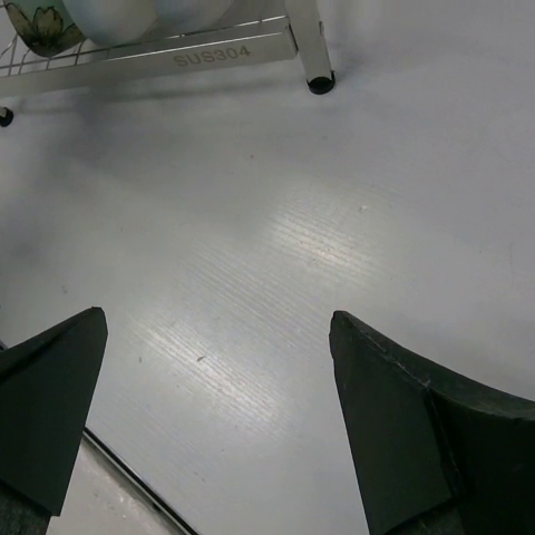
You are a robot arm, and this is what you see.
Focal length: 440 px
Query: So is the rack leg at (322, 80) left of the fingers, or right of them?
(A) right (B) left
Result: A
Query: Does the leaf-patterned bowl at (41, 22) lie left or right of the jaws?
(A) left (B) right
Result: A
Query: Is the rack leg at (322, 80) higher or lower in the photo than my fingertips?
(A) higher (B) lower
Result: A
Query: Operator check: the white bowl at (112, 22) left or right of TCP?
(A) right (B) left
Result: B
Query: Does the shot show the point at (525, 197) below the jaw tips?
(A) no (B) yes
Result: A
